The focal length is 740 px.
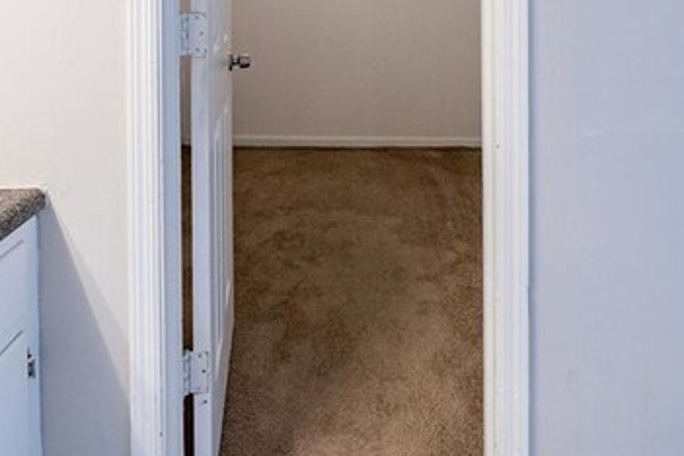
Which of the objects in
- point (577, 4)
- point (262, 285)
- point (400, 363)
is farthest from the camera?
point (262, 285)

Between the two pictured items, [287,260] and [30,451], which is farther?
[287,260]

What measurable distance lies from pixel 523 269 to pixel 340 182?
285 centimetres

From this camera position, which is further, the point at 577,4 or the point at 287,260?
the point at 287,260

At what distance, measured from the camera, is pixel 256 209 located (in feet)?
11.7

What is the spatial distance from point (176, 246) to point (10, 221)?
29 cm

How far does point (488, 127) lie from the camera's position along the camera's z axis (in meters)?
1.31

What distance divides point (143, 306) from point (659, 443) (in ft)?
3.12

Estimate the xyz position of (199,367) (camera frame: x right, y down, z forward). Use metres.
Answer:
(-0.29, 0.28, 1.55)

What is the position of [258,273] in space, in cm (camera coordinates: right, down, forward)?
(-32, 17, 284)

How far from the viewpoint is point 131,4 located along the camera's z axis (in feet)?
4.05

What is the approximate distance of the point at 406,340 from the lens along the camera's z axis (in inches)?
93.8

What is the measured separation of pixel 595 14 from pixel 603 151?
0.24 meters

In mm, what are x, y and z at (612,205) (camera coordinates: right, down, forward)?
(479, -41, 1297)

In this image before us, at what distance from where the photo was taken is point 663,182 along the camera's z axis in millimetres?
1291

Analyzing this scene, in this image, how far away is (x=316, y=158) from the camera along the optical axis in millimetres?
4703

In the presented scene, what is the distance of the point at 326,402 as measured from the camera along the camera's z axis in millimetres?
2051

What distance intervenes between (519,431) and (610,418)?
17 cm

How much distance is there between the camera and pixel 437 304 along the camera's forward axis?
103 inches

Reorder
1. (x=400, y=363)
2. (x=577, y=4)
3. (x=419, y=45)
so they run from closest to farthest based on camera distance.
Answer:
(x=577, y=4)
(x=400, y=363)
(x=419, y=45)

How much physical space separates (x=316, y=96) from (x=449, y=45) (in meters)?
1.00

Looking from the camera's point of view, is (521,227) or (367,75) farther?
(367,75)

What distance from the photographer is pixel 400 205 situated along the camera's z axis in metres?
3.69
